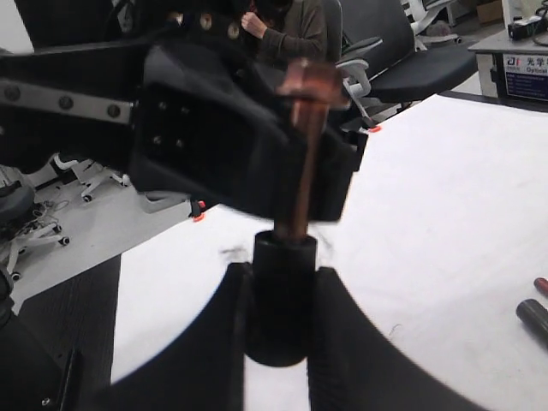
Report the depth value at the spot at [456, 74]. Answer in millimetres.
Depth: 1416 millimetres.
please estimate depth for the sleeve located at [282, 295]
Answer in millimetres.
About 106 millimetres.
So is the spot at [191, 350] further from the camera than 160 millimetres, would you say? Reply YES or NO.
NO
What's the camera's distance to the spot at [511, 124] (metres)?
That's 0.566 metres.
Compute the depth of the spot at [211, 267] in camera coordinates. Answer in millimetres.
Its depth is about 535 millimetres.
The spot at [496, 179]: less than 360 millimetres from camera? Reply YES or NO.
NO
